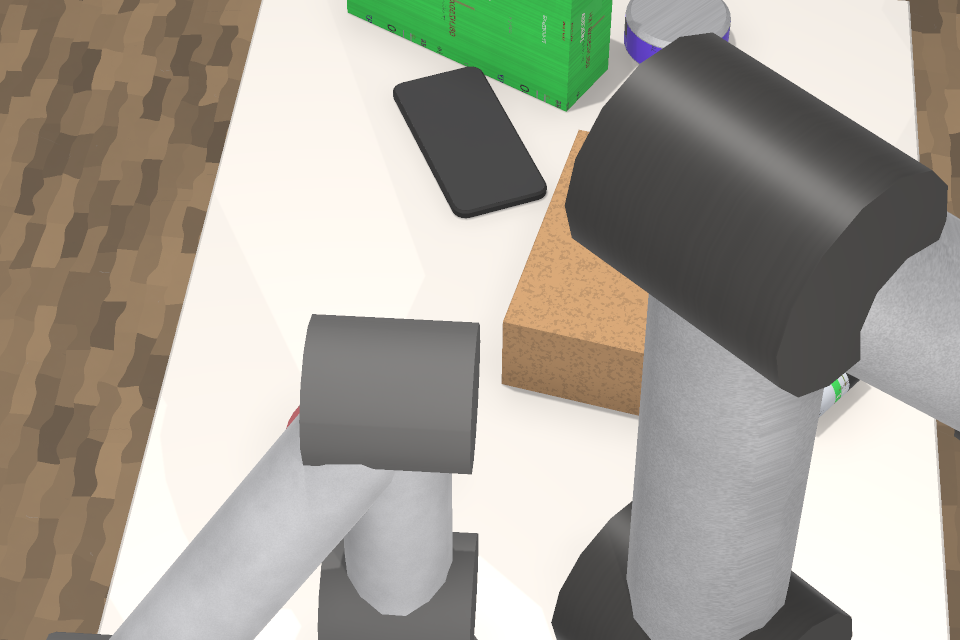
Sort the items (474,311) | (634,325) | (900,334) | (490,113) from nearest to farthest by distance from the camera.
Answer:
(900,334) < (634,325) < (474,311) < (490,113)

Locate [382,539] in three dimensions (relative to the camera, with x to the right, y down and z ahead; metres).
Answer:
(-0.052, 0.118, 1.135)

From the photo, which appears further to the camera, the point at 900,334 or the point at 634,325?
the point at 634,325

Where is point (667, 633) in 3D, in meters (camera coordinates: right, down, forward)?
(0.096, 0.160, 1.080)

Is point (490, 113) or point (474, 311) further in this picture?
point (490, 113)

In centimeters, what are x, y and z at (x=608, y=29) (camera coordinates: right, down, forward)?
(10.2, -23.0, 167.4)

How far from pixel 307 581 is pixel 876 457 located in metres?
0.40

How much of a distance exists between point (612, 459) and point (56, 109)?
1.46m

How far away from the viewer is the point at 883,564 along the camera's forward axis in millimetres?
1381

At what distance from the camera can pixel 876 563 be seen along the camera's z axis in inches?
54.40

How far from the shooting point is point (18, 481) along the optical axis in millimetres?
2303

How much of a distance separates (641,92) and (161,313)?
1.66 m

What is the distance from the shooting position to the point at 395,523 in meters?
1.12

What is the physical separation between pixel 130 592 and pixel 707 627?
45.4cm

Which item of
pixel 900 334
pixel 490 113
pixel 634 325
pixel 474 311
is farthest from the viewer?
pixel 490 113

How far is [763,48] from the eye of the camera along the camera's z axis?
1728 mm

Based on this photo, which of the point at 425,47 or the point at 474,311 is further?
the point at 425,47

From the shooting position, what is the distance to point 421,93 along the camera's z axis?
5.499 ft

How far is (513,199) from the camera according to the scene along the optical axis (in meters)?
1.60

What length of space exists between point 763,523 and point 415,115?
0.73m

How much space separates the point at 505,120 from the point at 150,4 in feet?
4.30

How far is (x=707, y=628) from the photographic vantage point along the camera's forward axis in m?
1.06

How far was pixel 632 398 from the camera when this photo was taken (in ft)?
4.76
